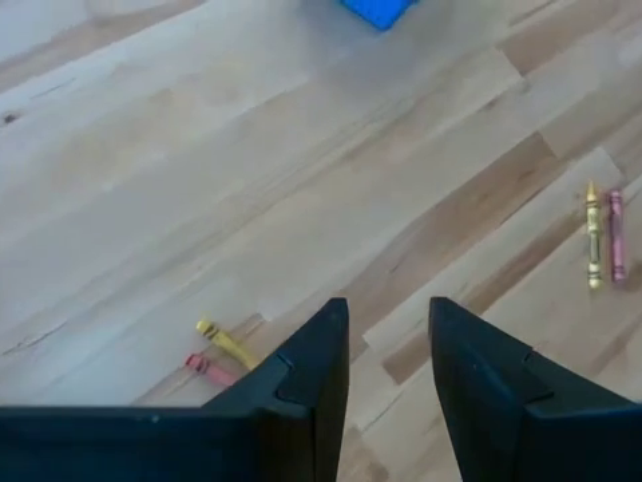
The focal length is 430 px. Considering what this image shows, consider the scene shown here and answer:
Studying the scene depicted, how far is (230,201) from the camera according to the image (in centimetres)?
30.6

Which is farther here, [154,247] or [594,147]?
[594,147]

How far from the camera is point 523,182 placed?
34.9cm

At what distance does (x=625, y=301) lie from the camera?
0.34 metres

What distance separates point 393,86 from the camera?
34.4cm

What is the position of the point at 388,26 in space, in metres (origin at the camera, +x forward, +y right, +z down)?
(0.341, 0.054, -0.171)

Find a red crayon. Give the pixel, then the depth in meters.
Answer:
(216,371), 0.282 meters

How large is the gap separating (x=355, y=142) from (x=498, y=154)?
12.2cm

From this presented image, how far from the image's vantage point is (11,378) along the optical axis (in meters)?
0.27

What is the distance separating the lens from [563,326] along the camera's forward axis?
1.087 ft

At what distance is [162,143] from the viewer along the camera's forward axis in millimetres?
305

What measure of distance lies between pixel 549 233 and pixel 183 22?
327 millimetres

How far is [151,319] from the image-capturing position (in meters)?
0.28

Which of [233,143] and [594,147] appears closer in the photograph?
[233,143]

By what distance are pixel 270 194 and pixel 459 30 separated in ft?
0.73

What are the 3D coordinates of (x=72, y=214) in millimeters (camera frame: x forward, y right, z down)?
(288, -158, -17)

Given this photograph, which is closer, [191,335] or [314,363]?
[314,363]

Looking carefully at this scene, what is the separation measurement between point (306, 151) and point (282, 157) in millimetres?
18
